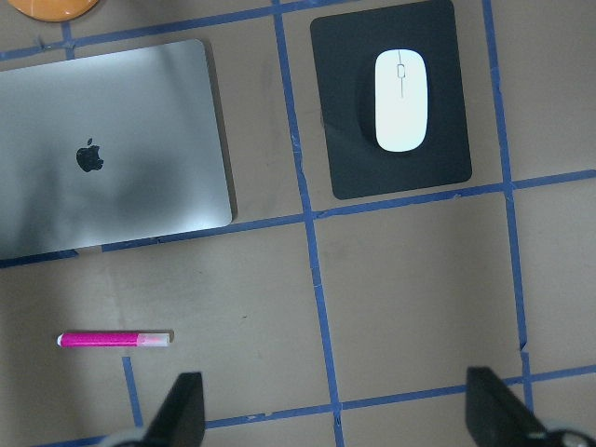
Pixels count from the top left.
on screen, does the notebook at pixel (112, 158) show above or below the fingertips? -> above
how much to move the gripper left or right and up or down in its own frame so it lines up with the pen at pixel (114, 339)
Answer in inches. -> left 9.3 / down 4.5
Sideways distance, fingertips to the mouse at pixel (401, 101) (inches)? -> right 3.8
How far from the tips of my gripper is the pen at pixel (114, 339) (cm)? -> 42.8
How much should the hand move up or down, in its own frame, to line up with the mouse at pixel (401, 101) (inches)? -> up 6.3
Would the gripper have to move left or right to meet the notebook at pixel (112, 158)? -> left
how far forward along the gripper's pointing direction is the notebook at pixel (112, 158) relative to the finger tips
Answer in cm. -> 34.3
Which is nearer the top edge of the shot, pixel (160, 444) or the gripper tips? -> the gripper tips
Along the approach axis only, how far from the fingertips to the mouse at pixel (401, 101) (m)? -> 0.332
